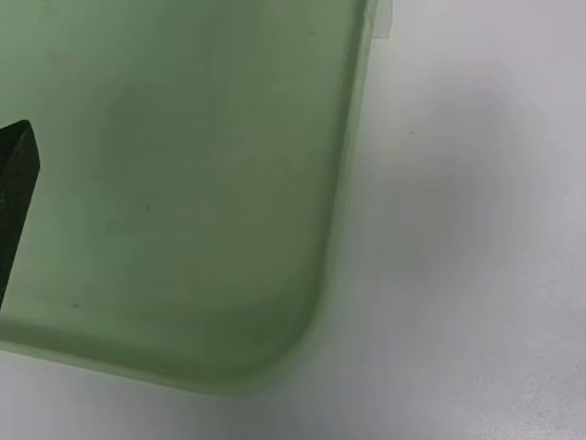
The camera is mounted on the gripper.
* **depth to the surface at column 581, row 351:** 21.6 cm
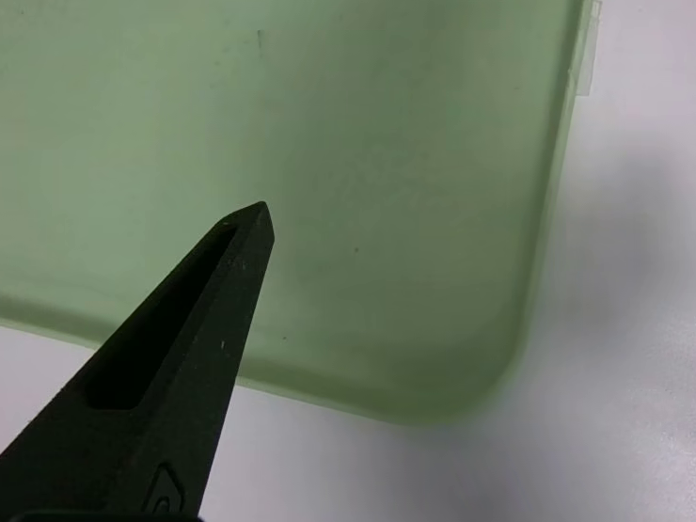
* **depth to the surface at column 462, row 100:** 20.0 cm
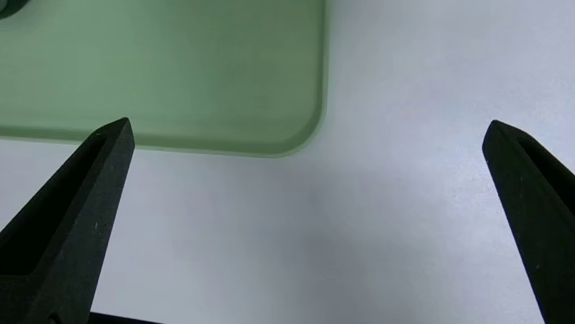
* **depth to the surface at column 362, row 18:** 27.3 cm
